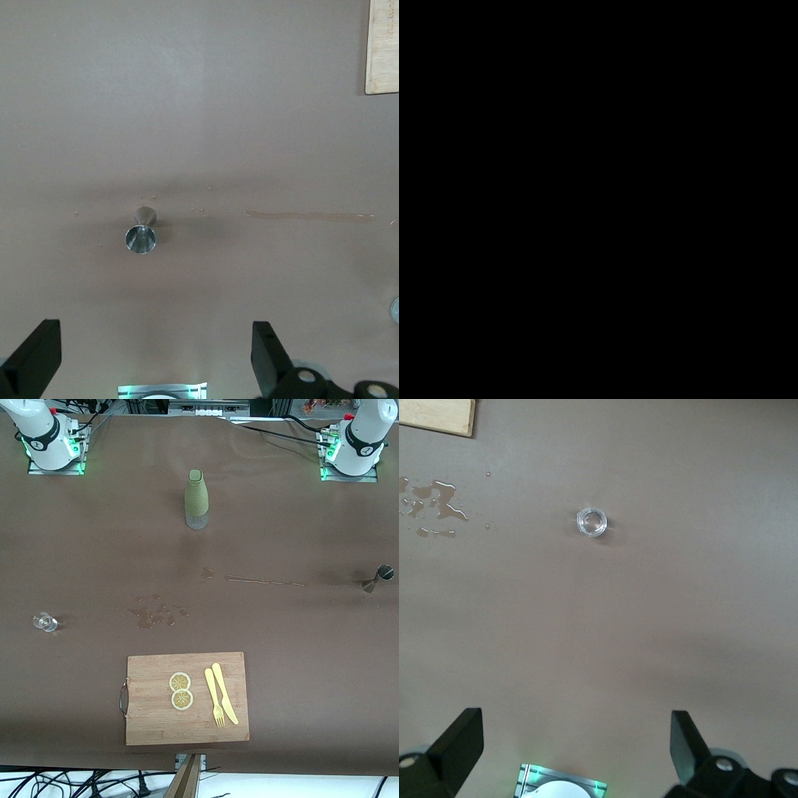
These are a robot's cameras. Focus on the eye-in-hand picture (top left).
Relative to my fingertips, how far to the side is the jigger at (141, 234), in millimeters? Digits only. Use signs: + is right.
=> -48
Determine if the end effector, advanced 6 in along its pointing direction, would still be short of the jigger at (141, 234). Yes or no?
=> yes
